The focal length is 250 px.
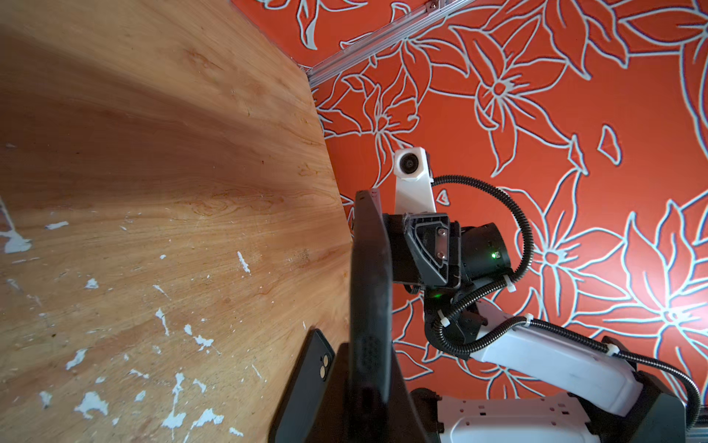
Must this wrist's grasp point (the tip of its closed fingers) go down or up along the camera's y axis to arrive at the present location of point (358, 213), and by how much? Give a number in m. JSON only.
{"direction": "up", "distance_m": 0.051}

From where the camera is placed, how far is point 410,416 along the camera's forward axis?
0.061m

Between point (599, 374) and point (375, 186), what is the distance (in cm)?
55.5

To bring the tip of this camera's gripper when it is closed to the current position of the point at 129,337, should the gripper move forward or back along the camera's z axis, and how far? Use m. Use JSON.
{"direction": "forward", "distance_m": 0.095}

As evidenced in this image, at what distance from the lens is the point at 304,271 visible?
42.1 centimetres

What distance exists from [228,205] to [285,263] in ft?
0.388

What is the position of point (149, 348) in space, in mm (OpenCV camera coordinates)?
(-168, 101, 198)

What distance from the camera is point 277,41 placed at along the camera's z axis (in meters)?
0.592

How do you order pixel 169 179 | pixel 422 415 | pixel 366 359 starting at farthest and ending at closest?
1. pixel 422 415
2. pixel 169 179
3. pixel 366 359

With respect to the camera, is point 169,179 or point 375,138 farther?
point 375,138

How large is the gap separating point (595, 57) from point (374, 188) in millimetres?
576

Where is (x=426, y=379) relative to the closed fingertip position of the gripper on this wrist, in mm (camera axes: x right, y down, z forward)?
(194, 397, 622)

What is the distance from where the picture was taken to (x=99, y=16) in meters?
0.231

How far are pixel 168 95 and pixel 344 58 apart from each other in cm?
55.0

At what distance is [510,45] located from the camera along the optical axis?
1.983 feet

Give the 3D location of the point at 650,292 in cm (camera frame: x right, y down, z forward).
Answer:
(64.4, 16.5, 54.9)

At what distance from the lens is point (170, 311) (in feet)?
0.718

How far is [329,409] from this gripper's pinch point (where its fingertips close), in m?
0.032

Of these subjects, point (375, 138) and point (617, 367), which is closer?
point (617, 367)

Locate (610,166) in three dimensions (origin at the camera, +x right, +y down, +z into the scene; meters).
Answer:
(0.563, -0.098, 0.557)

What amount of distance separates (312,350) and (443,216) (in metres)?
0.281

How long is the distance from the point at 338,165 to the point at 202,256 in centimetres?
53.7

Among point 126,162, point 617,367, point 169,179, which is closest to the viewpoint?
point 126,162

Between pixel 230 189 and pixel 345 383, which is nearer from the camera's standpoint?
pixel 345 383

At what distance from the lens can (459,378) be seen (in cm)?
68.9

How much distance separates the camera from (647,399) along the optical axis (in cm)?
26.5

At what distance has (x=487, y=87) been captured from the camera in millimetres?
624
